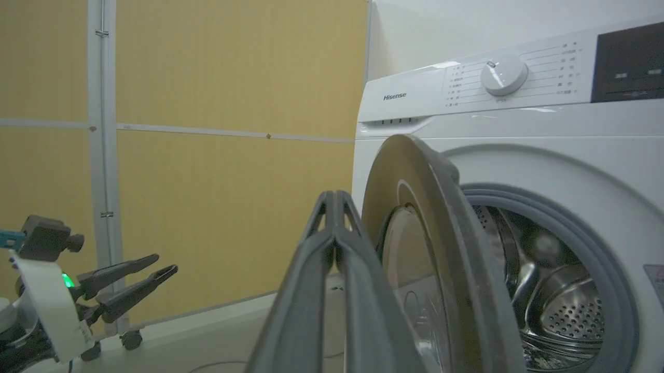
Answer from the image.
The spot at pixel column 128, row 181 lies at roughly 80 cm from the camera.
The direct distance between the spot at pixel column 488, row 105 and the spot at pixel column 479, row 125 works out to 3 cm.
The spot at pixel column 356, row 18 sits 117 cm from the camera.
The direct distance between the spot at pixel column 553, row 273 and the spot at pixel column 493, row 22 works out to 71 cm.
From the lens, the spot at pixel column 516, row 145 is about 35 cm away.
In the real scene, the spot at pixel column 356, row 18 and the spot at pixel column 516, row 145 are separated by 110 cm, point to point.
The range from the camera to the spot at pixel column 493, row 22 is 71 cm.
